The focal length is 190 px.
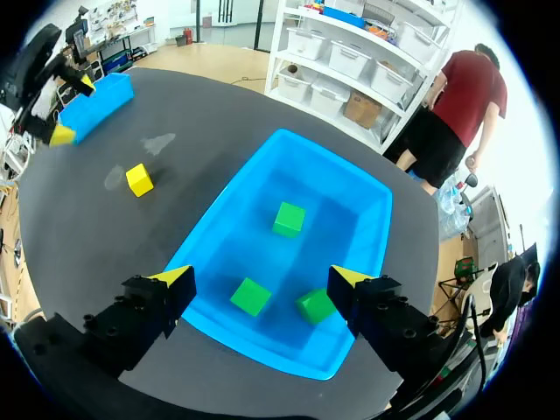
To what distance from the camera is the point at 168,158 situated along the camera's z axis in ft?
0.865

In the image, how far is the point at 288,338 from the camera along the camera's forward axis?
168 millimetres

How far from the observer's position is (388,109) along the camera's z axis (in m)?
1.197

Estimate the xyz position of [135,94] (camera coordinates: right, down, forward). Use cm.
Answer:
(-38.2, -31.3, 35.3)

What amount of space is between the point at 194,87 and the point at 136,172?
30.7 cm

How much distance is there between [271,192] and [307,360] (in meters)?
0.222

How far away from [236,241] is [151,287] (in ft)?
0.491

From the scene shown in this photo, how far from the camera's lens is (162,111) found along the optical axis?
32.1 centimetres

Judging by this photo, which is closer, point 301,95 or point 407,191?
point 407,191

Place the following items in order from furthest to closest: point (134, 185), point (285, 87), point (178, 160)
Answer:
point (285, 87) > point (178, 160) > point (134, 185)

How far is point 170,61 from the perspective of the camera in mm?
2045

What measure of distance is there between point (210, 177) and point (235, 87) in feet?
0.934

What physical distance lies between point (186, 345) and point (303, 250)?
7.29 inches

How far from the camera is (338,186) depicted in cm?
23.8

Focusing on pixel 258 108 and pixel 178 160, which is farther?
pixel 258 108

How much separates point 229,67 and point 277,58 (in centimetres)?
125.5

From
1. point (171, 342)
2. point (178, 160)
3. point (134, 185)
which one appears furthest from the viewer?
point (178, 160)

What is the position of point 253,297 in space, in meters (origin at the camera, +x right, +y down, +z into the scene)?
(-0.015, 0.087, 0.157)

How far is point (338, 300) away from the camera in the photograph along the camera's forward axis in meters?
0.093

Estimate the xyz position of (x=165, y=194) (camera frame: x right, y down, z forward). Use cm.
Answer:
(-14.7, -1.4, 23.4)

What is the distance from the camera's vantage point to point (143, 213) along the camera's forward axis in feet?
0.708

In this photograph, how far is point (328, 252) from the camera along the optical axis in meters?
0.223
